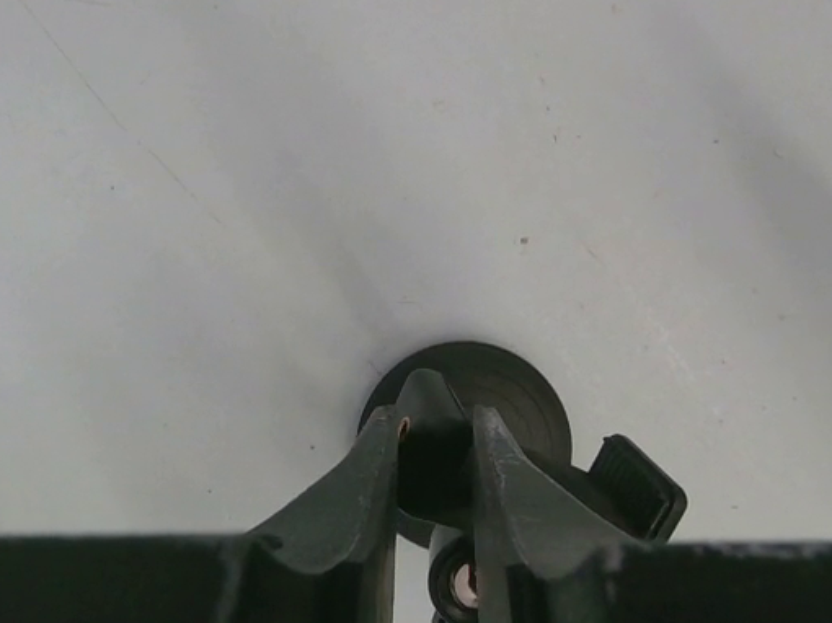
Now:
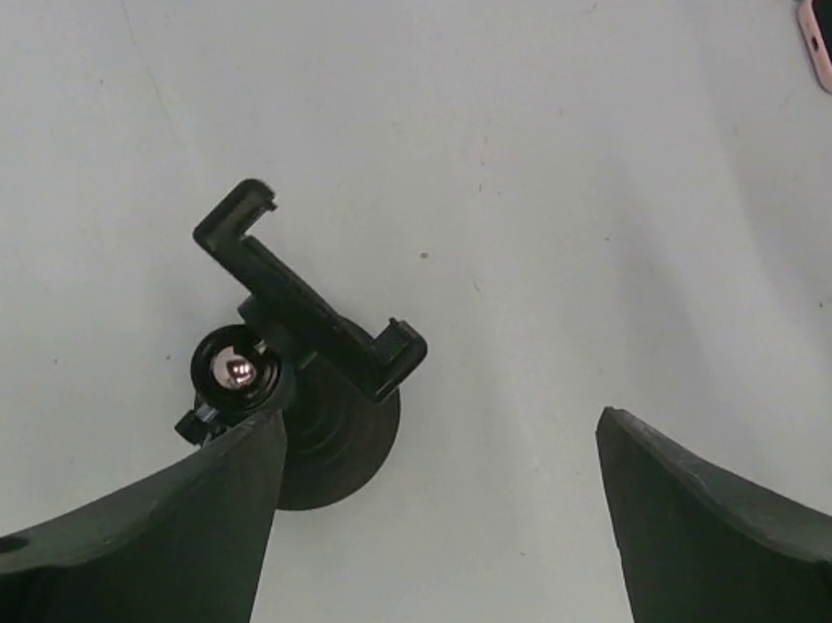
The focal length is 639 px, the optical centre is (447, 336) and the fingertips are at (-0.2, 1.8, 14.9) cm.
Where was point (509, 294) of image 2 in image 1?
[629, 246]
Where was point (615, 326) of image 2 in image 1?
[755, 237]
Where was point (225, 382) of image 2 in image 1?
[471, 602]
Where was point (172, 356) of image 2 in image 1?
[315, 446]
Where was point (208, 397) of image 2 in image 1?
[450, 617]
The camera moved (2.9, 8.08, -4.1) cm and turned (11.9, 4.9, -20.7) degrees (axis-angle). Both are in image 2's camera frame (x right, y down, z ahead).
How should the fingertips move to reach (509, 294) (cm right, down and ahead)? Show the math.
In image 1: (629, 246)
Lens distortion: small
Corrected for the turn = (629, 246) rotated by (-11.9, -4.9, 20.7) degrees = (568, 436)
Shift in y = 436 − 294 = 142 px
Pixels from centre = 436 − 336 = 100 px
Depth = (focal length × move down − pixels from centre × move ahead) / shift = (639 × 8.08 − 100 × (-4.1)) / 142 = (5163.12 − (-410)) / 142 = 5573.12 / 142 = 39.2 cm
Right of the camera = (x − centre x) × depth / focal length = (509 − 447) × 39.2 / 639 = 3.8 cm
Down from the camera = (y − centre y) × depth / focal length = (294 − 336) × 39.2 / 639 = -2.6 cm
From the fingertips = (right, down, depth) − fingertips = (3.8, -2.6, 39.2) − (-0.2, 1.8, 14.9) = (4.0, -4.4, 24.3) cm
If I closed now, would that point be between the fingertips? no
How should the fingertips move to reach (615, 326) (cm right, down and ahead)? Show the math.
In image 1: (755, 237)
Lens distortion: small
Corrected for the turn = (755, 237) rotated by (-11.9, -4.9, 20.7) degrees = (684, 471)
Shift in y = 471 − 326 = 145 px
Pixels from centre = 471 − 336 = 135 px
Depth = (focal length × move down − pixels from centre × move ahead) / shift = (639 × 8.08 − 135 × (-4.1)) / 145 = (5163.12 − (-553.5)) / 145 = 5716.62 / 145 = 39.4 cm
Right of the camera = (x − centre x) × depth / focal length = (615 − 447) × 39.4 / 639 = 10.4 cm
Down from the camera = (y − centre y) × depth / focal length = (326 − 336) × 39.4 / 639 = -0.6 cm
From the fingertips = (right, down, depth) − fingertips = (10.4, -0.6, 39.4) − (-0.2, 1.8, 14.9) = (10.6, -2.4, 24.5) cm
If I closed now, would that point be between the fingertips? no
